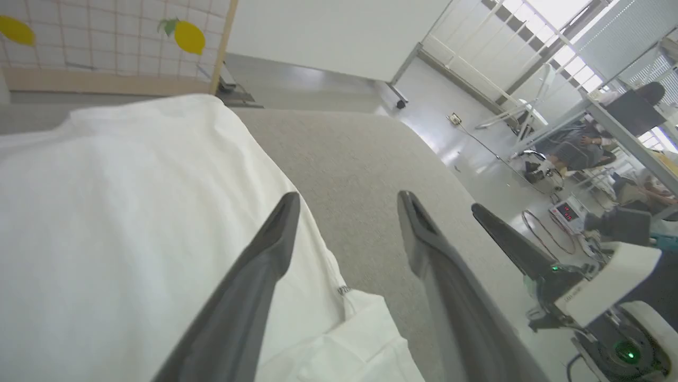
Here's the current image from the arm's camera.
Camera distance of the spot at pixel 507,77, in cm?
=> roughly 308.7 centimeters
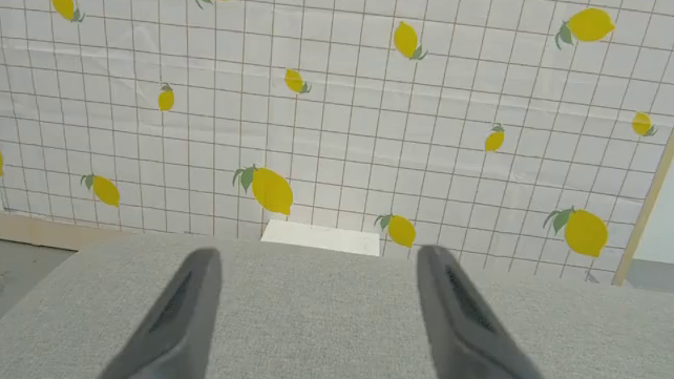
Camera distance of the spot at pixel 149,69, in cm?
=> roughly 93.3 centimeters
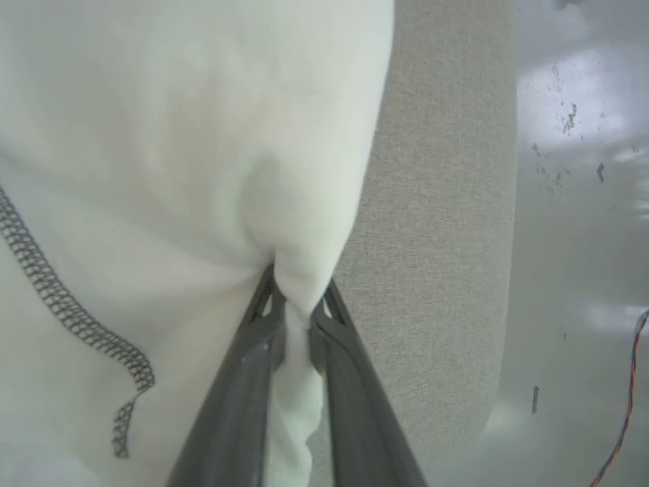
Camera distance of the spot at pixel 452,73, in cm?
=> roughly 22.4 centimeters
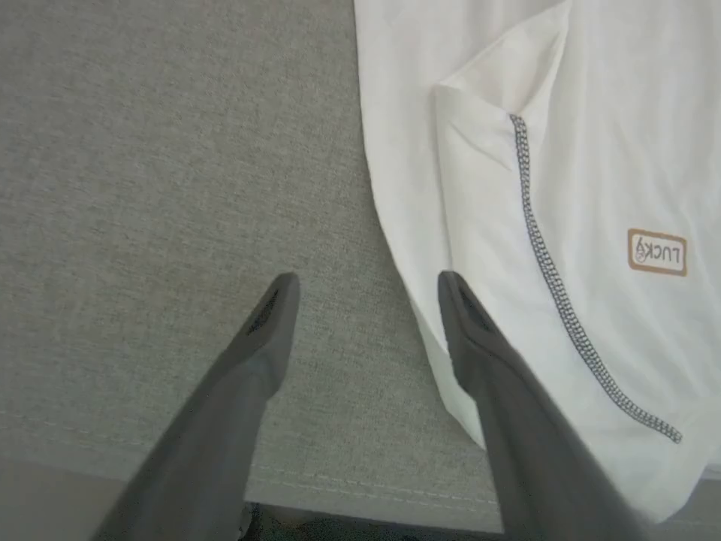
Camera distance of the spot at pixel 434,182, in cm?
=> roughly 17.5 centimeters
